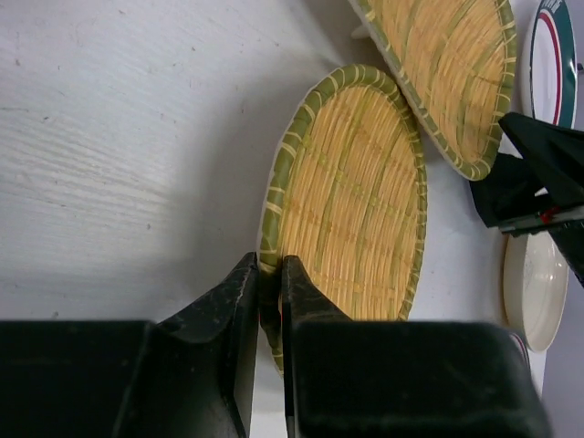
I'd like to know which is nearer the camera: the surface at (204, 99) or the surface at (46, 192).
The surface at (46, 192).
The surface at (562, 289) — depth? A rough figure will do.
494 mm.
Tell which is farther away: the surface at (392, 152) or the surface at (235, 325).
The surface at (392, 152).
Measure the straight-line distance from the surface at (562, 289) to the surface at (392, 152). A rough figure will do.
444 mm.
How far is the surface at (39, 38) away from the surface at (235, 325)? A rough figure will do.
119 mm.
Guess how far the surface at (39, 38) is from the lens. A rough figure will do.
120 mm.
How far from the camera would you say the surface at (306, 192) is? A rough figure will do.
173 mm.
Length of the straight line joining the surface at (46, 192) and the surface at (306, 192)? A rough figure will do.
106 mm.
